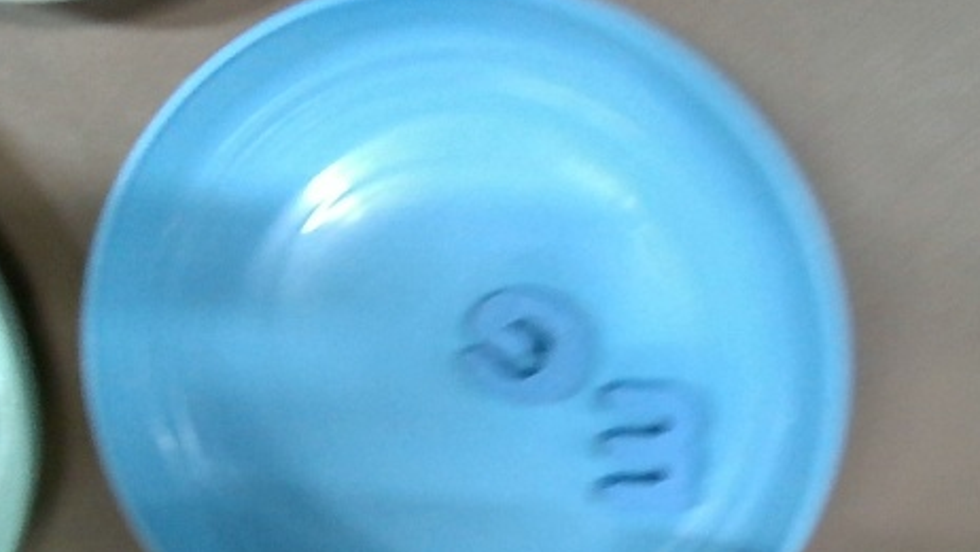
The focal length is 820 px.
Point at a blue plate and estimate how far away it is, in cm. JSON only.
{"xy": [315, 398], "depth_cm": 23.3}
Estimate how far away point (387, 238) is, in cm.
22.1
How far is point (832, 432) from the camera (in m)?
0.209
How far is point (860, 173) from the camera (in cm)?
21.1
